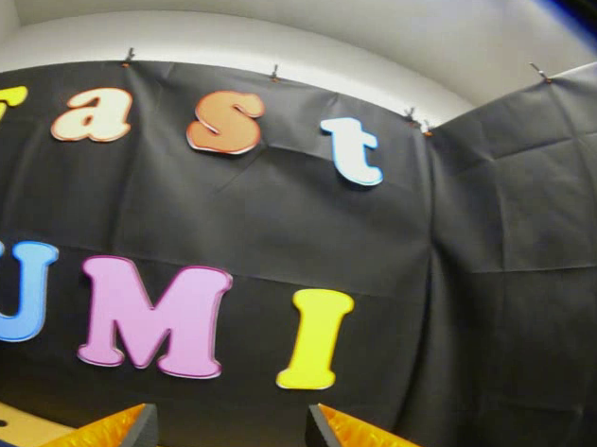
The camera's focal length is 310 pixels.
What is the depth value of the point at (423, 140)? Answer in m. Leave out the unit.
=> 1.197
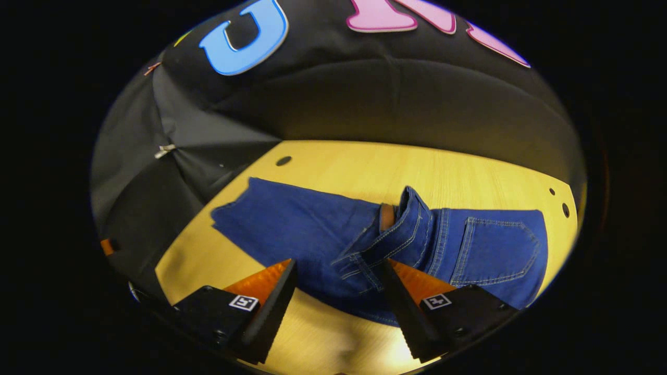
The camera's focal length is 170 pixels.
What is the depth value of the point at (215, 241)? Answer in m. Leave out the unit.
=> 0.293
